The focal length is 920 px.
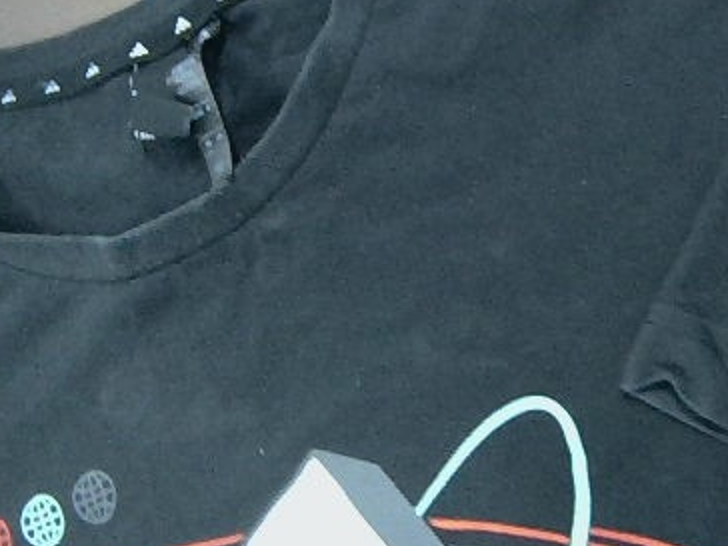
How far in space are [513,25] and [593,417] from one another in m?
0.118

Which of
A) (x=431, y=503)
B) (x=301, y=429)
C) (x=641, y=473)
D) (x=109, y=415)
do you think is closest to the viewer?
(x=641, y=473)

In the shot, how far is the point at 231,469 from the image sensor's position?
29.6 centimetres

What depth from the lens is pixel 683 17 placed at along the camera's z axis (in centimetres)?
25.2

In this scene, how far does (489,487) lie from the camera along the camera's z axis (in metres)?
0.261

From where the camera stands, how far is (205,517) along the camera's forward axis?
29.9cm

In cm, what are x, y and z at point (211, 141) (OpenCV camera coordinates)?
(-4.9, -4.3, 30.5)

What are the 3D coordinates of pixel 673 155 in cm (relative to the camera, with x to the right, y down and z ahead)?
(8.6, -3.3, 24.9)

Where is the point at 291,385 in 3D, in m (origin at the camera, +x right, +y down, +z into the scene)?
(-0.022, 0.035, 0.291)

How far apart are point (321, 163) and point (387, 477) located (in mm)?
98

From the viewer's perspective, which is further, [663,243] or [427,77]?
[427,77]

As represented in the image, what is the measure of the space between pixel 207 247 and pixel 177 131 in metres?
0.039

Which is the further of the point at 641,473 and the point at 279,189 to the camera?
the point at 279,189

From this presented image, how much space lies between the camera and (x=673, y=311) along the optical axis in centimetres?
23.7

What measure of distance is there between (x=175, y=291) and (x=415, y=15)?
118 millimetres

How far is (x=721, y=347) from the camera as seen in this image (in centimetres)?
23.1

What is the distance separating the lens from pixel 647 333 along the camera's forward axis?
24.0cm

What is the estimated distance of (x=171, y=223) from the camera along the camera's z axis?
1.007 feet

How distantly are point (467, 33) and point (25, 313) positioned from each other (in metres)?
0.182

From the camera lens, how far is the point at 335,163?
0.955ft

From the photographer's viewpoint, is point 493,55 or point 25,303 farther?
point 25,303

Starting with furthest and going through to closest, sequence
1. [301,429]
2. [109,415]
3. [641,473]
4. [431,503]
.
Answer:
[109,415], [301,429], [431,503], [641,473]
